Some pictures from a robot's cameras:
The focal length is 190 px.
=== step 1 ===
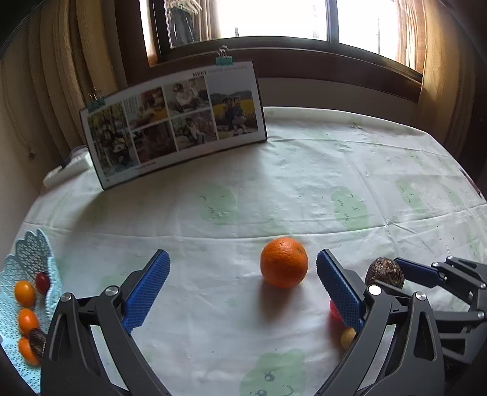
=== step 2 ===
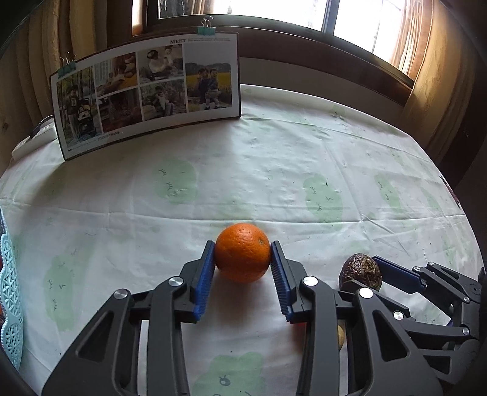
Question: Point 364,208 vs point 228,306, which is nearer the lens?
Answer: Point 228,306.

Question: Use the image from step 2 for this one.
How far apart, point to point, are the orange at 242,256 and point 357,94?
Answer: 31.2 in.

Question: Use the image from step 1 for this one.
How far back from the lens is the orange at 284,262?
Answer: 4.8 in.

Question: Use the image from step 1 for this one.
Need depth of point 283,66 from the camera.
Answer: 20.4 in.

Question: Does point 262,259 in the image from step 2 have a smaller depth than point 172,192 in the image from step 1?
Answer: Yep.

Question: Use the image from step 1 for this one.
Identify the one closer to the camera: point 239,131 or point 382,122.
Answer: Point 239,131.

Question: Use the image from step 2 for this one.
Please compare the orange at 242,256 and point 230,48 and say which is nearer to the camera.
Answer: The orange at 242,256.

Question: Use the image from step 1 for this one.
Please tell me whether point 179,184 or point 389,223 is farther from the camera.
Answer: Point 179,184.

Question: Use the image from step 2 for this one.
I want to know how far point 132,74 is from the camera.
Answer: 7.0 in.

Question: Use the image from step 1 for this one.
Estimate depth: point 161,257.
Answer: 4.0 in.

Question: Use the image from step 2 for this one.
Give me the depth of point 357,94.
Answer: 21.9 in.

